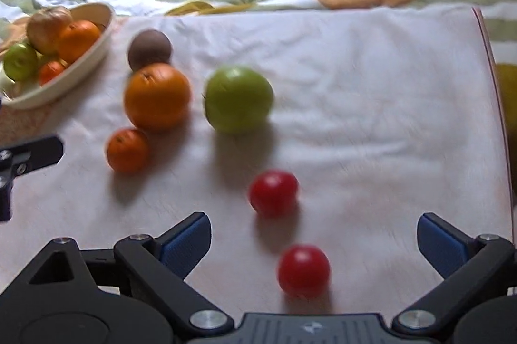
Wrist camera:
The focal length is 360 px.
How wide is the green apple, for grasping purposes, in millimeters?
Around 53 millimeters, I'd say.
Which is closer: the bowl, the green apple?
I'd say the green apple.
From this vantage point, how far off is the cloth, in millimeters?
About 323 millimeters.
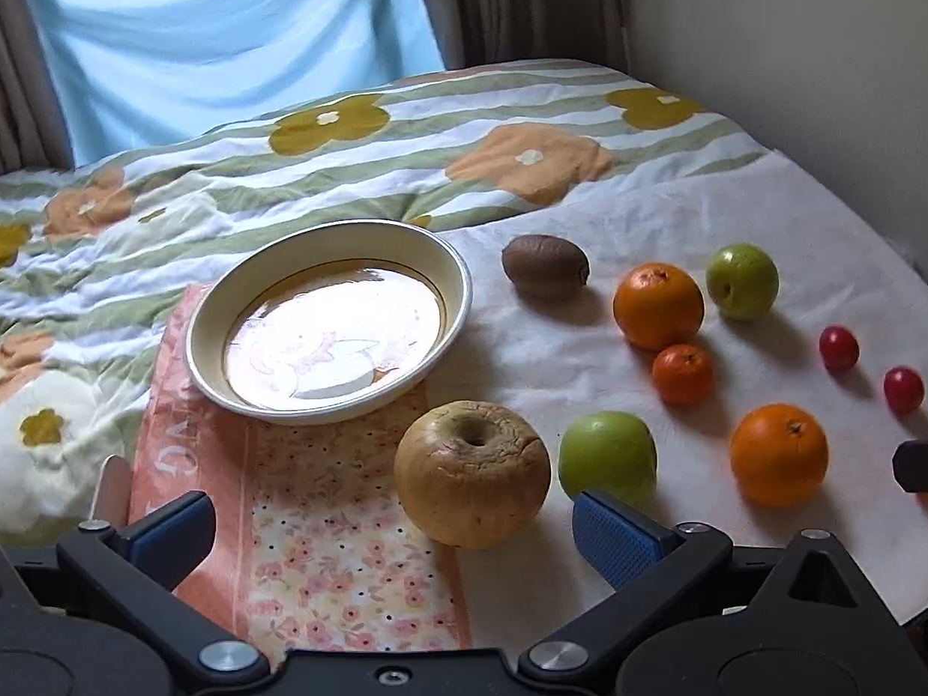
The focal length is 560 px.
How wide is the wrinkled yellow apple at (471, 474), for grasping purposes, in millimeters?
Around 69 millimeters, I'd say.
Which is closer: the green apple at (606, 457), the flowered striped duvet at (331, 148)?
I'd say the green apple.
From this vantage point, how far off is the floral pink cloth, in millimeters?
About 274 millimeters.
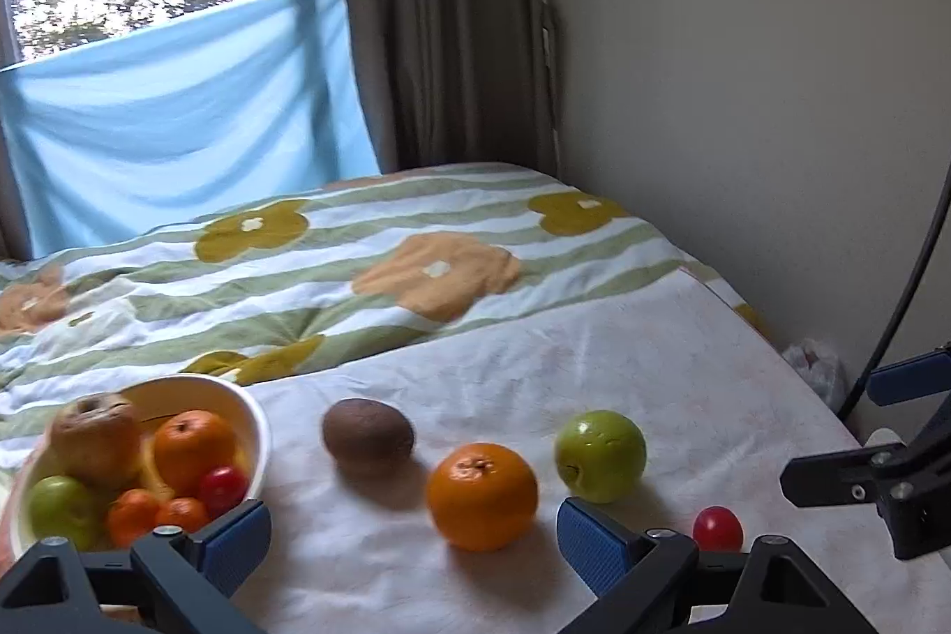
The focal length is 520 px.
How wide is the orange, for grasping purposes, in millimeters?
Around 60 millimeters, I'd say.
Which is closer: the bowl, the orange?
I'd say the orange.
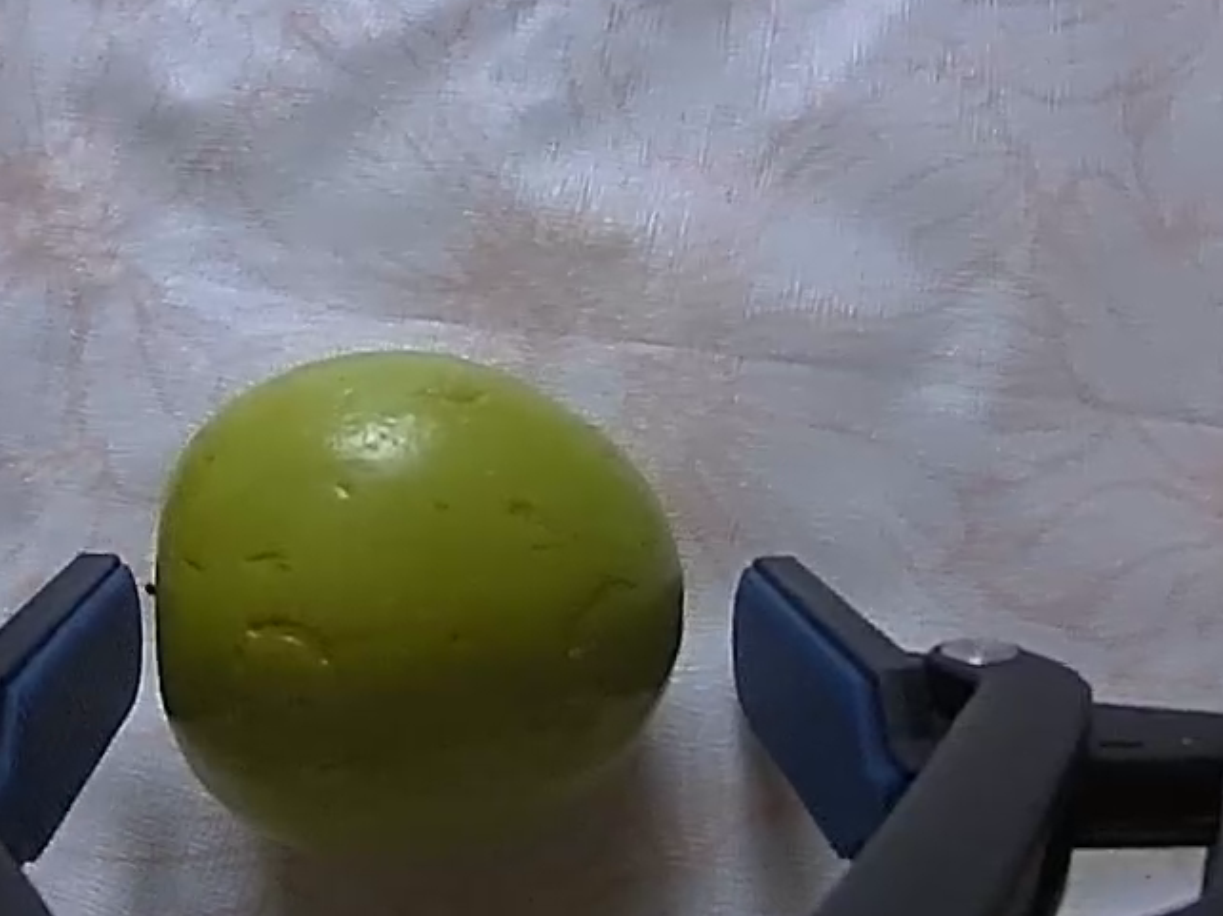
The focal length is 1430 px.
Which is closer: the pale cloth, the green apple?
I'd say the green apple.
